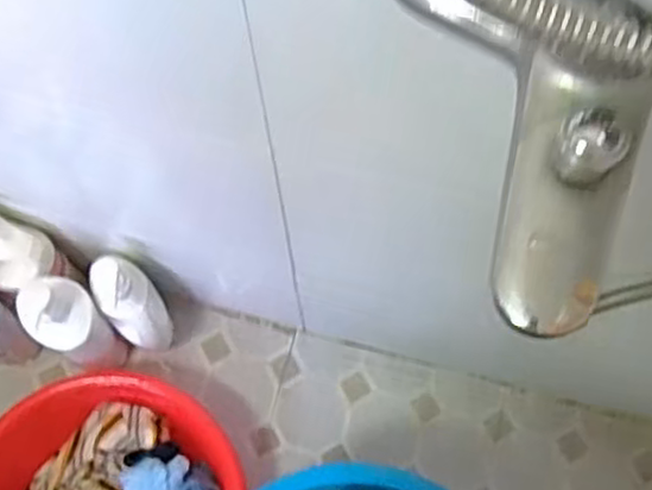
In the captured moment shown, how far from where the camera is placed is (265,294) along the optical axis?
1.107 meters

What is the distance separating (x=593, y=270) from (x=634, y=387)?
86.0 cm

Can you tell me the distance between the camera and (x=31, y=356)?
1081 millimetres

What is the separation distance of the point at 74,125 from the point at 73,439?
39.1 cm

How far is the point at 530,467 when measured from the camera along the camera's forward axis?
105.6 centimetres

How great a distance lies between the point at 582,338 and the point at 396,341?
250 millimetres

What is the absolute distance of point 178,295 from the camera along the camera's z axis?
109.0 cm

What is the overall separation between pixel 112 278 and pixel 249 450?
334 millimetres

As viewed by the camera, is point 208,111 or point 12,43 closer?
point 12,43

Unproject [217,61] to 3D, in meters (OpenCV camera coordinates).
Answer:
(-0.136, -0.231, 0.996)

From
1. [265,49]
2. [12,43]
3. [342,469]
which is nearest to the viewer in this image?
[342,469]

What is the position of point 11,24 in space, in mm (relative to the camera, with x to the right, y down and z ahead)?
(-353, -247, 888)

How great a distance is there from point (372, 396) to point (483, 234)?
0.266 m

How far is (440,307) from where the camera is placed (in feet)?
3.641

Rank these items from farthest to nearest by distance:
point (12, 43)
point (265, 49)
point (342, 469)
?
1. point (265, 49)
2. point (12, 43)
3. point (342, 469)

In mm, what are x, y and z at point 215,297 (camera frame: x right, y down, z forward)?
(-151, 72, 1098)

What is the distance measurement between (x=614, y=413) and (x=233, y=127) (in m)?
0.623

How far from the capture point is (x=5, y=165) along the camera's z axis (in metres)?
0.933

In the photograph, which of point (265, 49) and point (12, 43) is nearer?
point (12, 43)

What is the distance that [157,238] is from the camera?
3.445 ft

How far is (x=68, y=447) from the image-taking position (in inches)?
40.06

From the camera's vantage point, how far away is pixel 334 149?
107.0 cm

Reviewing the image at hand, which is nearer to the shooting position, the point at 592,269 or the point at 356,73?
the point at 592,269
